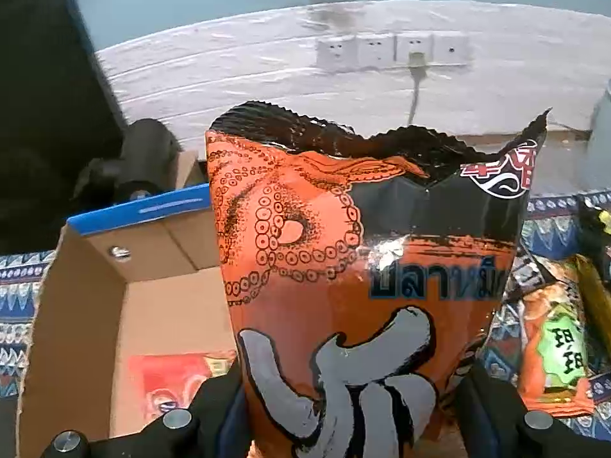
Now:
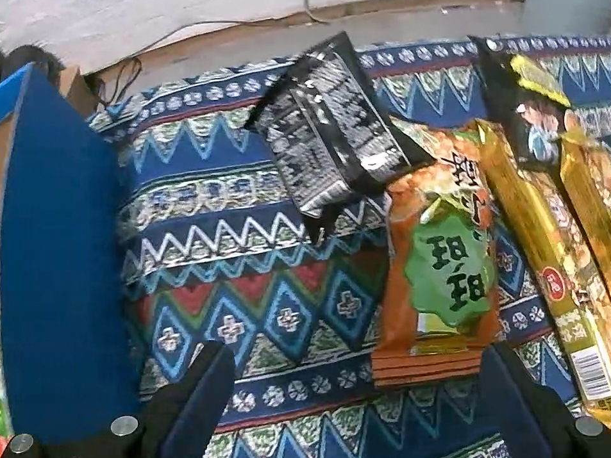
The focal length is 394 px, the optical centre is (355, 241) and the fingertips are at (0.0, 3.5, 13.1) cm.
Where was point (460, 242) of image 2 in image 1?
[570, 332]
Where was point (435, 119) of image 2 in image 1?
[547, 253]
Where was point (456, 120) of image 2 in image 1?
[561, 254]
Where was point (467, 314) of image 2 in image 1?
[573, 377]
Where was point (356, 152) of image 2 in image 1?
[514, 273]
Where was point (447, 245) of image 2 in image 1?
[562, 333]
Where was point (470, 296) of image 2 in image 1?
[575, 365]
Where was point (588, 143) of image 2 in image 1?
out of view
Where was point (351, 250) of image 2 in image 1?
[497, 338]
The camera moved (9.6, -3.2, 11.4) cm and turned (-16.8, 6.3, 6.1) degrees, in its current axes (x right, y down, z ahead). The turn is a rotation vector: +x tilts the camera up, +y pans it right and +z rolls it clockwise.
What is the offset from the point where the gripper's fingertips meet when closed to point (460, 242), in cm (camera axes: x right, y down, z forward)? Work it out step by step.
In image 1: (570, 332)
Lens distortion: too large to triangulate
Estimated depth ≈ 21.0 cm
Right of the camera ≈ 5.8 cm
Down from the camera ≈ 0.1 cm
From the fingertips = (right, down, depth) − fingertips = (5.8, 0.1, 21.0) − (0.0, 3.5, 13.1) = (5.8, -3.4, 7.9) cm
Is that point where the fingertips would close? no
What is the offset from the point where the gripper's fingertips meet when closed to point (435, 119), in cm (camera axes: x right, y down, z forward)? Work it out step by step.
In image 1: (547, 253)
Lens distortion: too large to triangulate
Estimated depth ≈ 27.5 cm
Right of the camera ≈ 5.9 cm
Down from the camera ≈ -8.9 cm
From the fingertips = (right, down, depth) − fingertips = (5.9, -8.9, 27.5) − (0.0, 3.5, 13.1) = (5.9, -12.4, 14.4) cm
Is that point where the fingertips would close? no
